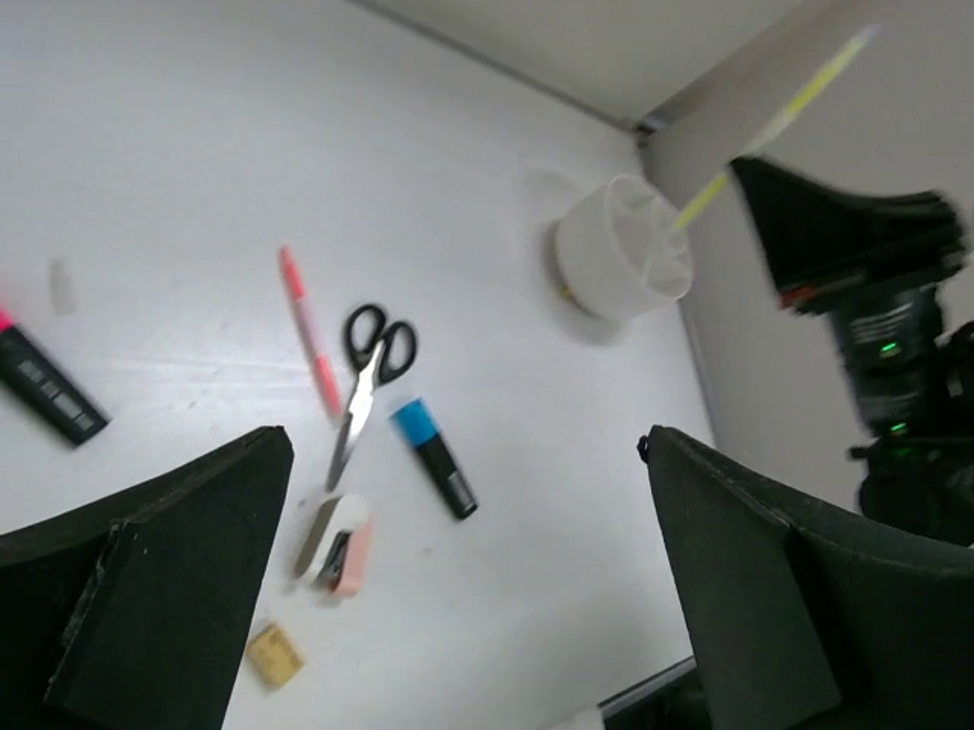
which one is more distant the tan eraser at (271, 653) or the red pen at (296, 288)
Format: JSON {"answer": "red pen"}
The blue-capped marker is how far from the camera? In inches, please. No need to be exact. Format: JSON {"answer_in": 19}
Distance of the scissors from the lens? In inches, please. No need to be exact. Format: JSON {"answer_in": 19}
